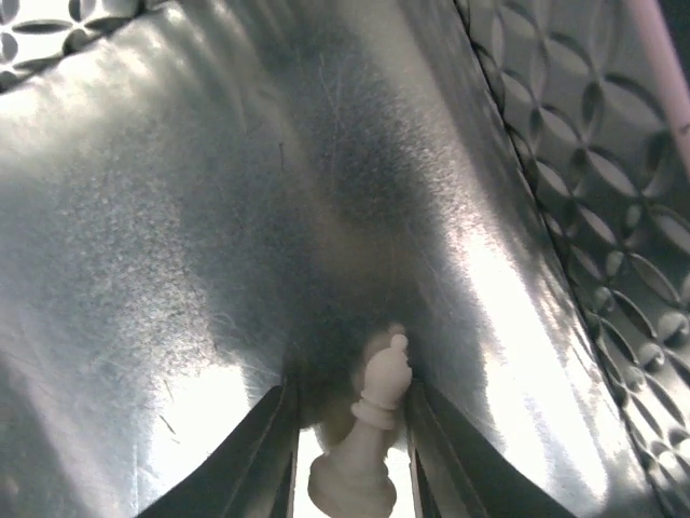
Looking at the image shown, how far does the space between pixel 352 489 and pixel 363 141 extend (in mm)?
73

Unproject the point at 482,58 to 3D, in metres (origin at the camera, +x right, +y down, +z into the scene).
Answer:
(0.028, -0.039, 0.082)

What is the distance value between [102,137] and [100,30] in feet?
0.068

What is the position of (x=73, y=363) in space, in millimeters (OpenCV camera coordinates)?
(-63, 24, 99)

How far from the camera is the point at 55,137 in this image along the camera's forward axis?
0.090m

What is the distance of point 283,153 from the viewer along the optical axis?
8.9cm

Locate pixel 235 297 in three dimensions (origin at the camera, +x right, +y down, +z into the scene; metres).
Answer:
(-0.024, 0.008, 0.095)

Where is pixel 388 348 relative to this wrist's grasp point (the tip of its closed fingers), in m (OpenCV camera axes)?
(0.008, -0.013, 0.000)

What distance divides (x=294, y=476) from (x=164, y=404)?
0.035m

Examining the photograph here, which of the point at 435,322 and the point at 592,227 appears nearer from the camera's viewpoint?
the point at 592,227

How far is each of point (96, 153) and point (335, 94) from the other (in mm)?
53

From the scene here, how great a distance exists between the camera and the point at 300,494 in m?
0.103

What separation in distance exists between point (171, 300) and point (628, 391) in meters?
0.101

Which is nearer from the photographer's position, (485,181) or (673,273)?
(673,273)

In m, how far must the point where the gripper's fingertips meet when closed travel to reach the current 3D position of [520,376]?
0.039

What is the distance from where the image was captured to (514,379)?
0.096 m

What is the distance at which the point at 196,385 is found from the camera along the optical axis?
0.099 metres

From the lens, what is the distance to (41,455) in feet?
0.338

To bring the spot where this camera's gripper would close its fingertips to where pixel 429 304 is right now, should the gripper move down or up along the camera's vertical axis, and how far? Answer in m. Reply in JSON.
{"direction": "up", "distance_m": 0.023}

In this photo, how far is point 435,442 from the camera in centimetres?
6.8

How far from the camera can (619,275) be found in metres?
0.071

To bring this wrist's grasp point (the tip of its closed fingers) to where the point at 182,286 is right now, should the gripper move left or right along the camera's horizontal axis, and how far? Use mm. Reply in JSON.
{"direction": "left", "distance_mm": 38}

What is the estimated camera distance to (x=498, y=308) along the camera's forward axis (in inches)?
3.66

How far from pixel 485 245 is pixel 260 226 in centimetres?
4.9
